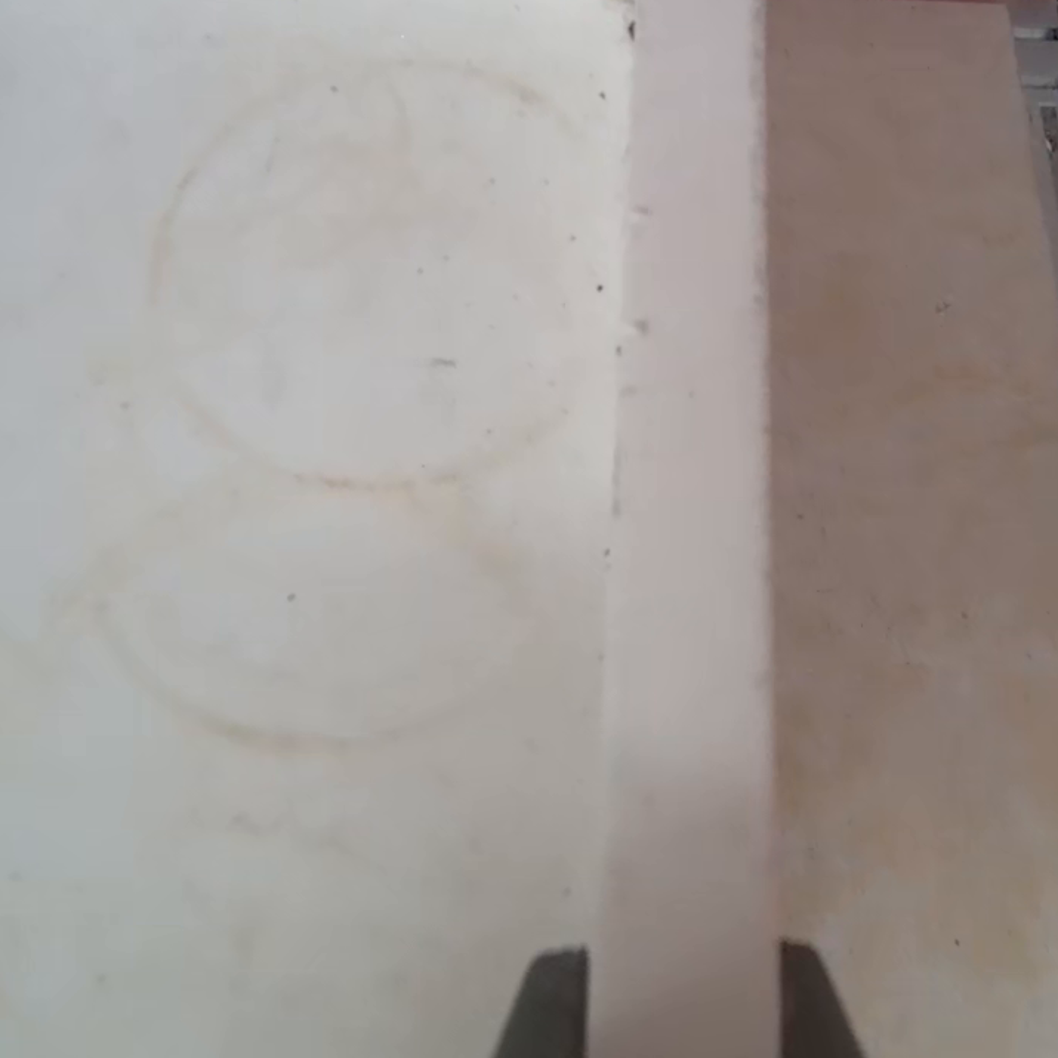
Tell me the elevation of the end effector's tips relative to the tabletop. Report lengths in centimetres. 27.1 centimetres
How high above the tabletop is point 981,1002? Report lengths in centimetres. 0.0 centimetres
